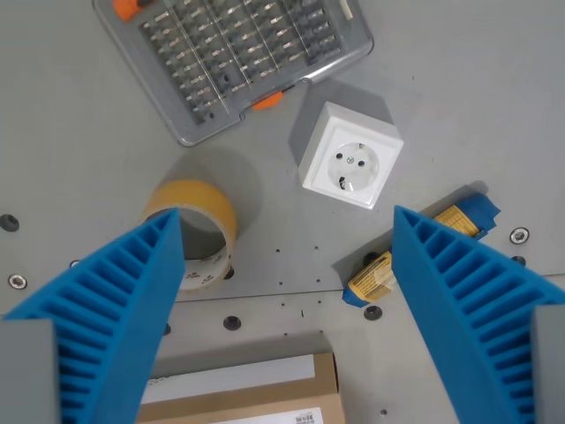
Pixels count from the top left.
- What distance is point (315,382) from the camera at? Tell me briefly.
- Point (315,382) has a depth from the camera of 0.512 meters.
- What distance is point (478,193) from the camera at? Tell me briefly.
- Point (478,193) has a depth from the camera of 0.476 meters.
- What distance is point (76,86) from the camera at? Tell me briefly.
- Point (76,86) has a depth from the camera of 0.427 meters.
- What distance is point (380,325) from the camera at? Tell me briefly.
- Point (380,325) has a depth from the camera of 0.539 meters.
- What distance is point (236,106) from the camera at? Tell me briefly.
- Point (236,106) has a depth from the camera of 0.421 meters.
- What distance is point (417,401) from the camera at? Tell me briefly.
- Point (417,401) has a depth from the camera of 0.583 meters.
